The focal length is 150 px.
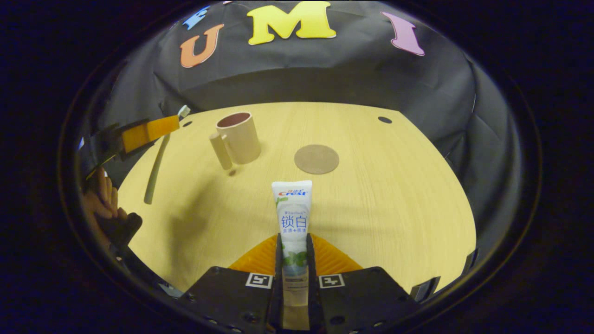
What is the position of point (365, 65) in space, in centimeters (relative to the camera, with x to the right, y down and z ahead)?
(24.9, -44.3, 37.4)

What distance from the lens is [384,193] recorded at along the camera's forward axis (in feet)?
0.726

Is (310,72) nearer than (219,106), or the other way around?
(310,72)

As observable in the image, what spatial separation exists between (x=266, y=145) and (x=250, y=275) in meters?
0.303

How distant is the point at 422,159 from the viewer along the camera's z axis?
0.277 m

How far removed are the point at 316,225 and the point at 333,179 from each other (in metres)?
0.096

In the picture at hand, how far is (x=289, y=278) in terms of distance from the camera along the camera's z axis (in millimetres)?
96

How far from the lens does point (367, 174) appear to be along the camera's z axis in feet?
0.838

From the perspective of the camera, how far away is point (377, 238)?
0.553ft

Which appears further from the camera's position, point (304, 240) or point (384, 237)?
point (384, 237)

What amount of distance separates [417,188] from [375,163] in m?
0.108

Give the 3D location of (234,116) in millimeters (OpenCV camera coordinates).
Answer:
(-131, -130, 269)

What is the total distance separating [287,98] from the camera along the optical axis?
525 mm

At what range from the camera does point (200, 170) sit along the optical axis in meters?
0.280

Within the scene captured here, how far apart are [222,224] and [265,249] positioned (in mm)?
124

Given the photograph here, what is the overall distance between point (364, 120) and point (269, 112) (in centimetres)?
31.5

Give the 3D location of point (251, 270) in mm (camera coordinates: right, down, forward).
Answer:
(-30, 74, 74)

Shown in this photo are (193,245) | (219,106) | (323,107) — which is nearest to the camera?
(193,245)

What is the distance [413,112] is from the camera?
0.461 m

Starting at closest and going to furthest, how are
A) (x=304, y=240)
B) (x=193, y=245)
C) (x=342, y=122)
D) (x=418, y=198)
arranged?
1. (x=304, y=240)
2. (x=193, y=245)
3. (x=418, y=198)
4. (x=342, y=122)

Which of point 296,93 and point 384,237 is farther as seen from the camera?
point 296,93

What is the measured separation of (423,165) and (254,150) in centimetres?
38.8

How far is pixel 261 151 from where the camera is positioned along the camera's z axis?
31.5cm
